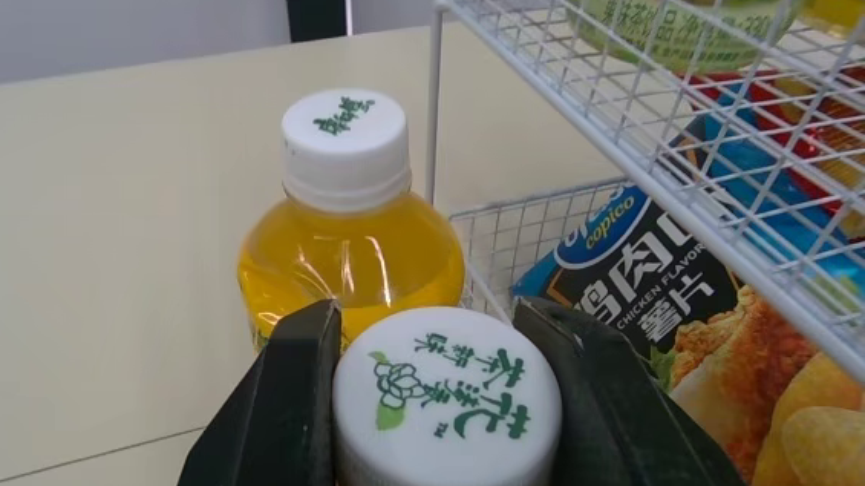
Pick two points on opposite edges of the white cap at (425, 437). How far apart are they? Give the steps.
True size ≈ 2.7 cm
Edges: (336, 437), (558, 437)
Size in pixels = 558 - 336 = 222 px
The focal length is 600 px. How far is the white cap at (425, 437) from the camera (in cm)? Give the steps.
Distance = focal length * true size / size in pixels = 600 * 2.7 / 222 = 7.3 cm
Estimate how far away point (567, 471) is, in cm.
7.4
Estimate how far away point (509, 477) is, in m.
0.069
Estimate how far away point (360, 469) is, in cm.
7.3
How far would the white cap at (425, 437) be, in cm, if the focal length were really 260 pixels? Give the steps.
Distance = focal length * true size / size in pixels = 260 * 2.7 / 222 = 3.2 cm
